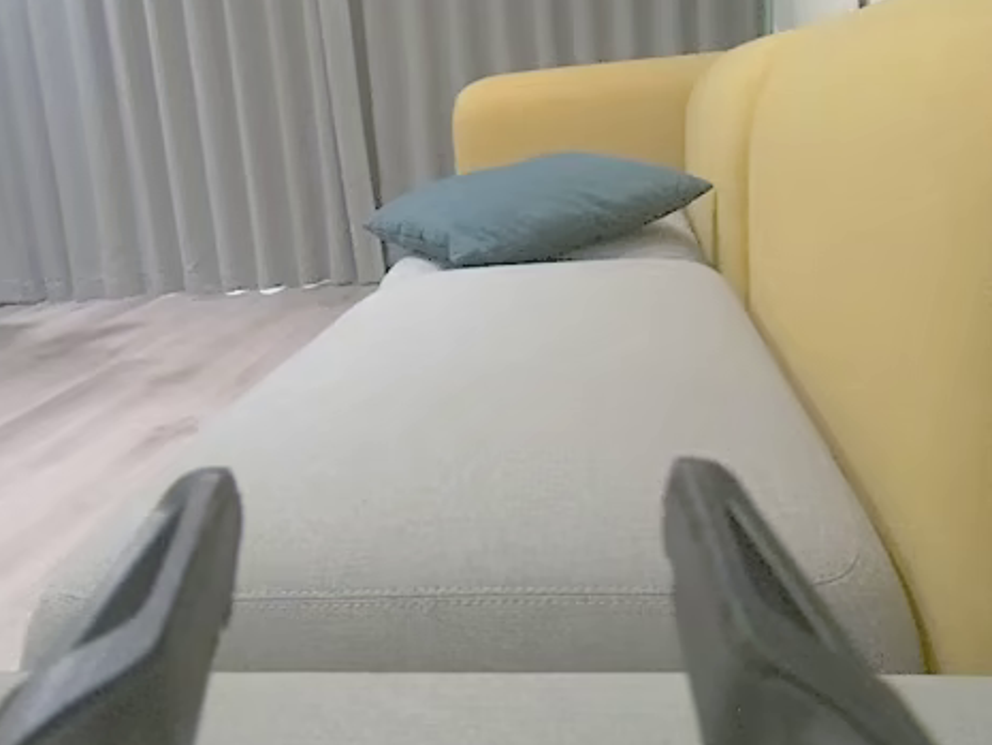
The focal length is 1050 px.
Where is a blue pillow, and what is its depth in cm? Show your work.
Pixel: (555, 203)
Endpoints: (391, 243), (687, 175)
Apparent span = √((687 − 391)² + (243 − 175)²) = 304 px
Physical span ≈ 51.6 cm
Distance from the camera = focal length × physical span ÷ apparent span = 1050 × 51.6 ÷ 304 = 178.2 cm
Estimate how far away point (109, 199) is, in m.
3.997
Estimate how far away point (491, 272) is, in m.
1.589
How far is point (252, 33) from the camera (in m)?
3.734
